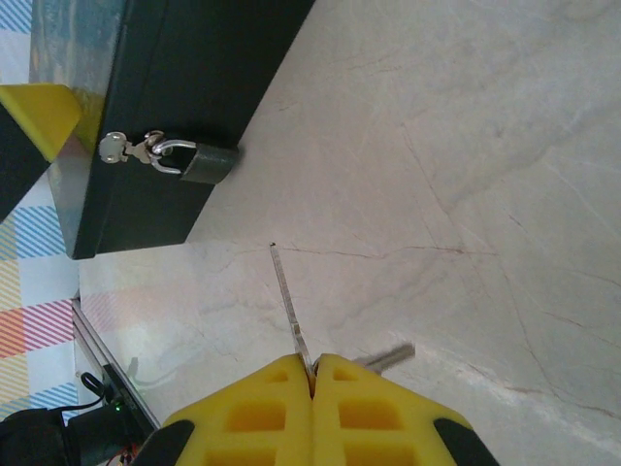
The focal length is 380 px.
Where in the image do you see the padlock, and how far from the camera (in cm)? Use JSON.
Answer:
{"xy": [209, 163], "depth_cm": 23.0}

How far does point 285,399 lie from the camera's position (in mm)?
71

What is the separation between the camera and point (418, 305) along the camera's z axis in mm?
164

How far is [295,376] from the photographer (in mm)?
80

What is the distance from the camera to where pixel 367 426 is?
0.239 feet

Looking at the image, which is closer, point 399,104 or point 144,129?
point 399,104

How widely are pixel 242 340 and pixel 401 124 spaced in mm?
187

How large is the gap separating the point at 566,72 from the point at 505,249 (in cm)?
5.9

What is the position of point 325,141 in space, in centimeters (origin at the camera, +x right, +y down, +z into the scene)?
(1.0, -4.7, 19.4)

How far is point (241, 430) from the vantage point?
0.236ft

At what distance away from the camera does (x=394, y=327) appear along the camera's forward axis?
0.174 m

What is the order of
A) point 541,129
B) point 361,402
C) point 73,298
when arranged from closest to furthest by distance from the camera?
point 361,402, point 541,129, point 73,298

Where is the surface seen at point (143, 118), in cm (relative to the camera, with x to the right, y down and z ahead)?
(-8.4, -5.9, 19.5)

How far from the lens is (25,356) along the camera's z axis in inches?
26.35

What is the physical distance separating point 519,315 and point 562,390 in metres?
0.027

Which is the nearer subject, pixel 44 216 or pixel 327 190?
pixel 327 190

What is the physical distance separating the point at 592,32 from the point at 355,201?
0.341ft

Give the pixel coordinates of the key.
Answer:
(289, 306)

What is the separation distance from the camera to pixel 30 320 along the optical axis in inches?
25.98
